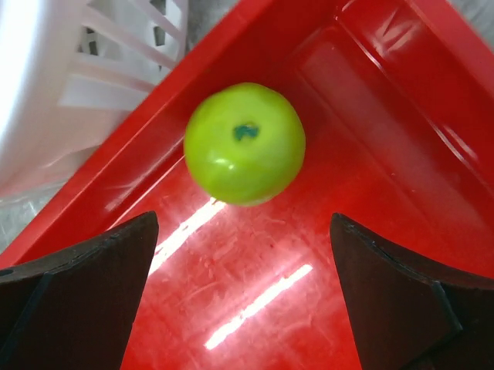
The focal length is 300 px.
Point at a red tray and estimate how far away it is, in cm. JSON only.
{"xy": [370, 116], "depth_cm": 21.9}
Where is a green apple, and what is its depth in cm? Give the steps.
Location: (244, 144)
Edge pixels: (189, 172), (299, 117)
Apparent size = √((299 − 189)² + (172 − 117)²) = 123 px
Real size ≈ 7.4 cm
Distance from the camera = focal length × real size ÷ apparent size = 300 × 7.4 ÷ 123 = 18.0 cm
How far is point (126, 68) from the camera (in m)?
0.17
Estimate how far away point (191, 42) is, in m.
0.24
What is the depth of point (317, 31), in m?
0.22
